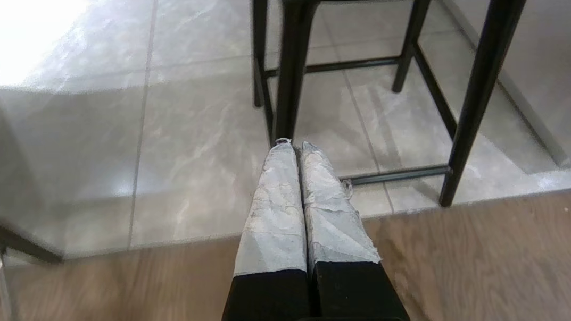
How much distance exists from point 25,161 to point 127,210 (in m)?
0.354

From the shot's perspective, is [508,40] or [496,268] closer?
[508,40]

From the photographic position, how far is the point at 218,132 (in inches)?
37.03

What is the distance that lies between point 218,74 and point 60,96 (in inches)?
19.27

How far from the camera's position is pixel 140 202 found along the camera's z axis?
0.819 meters

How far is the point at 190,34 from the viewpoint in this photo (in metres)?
1.186

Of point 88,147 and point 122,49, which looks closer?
point 88,147

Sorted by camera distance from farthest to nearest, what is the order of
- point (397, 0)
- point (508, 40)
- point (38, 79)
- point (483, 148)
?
point (397, 0), point (38, 79), point (483, 148), point (508, 40)

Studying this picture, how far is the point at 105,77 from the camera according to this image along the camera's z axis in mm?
1069

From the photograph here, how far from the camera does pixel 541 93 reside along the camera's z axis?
81.1cm

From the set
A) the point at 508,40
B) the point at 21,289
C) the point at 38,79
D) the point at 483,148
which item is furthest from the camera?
the point at 38,79

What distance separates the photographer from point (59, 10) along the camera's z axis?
1.285m

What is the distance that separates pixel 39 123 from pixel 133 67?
32.4cm

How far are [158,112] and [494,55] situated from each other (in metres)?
0.812

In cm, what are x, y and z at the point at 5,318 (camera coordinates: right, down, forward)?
(-58.3, 32.9, 67.1)

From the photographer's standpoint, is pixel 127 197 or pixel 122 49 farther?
pixel 122 49

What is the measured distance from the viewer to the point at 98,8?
1.285m

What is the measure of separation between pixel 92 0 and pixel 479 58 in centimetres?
138.6

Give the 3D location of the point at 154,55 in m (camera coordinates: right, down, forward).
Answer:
(-0.432, -0.347, 1.127)

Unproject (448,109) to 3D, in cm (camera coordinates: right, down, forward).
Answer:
(32.5, -10.2, 71.6)

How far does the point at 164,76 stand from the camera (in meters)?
1.067

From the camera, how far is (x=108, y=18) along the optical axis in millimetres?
1249

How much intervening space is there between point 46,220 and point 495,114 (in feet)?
3.876
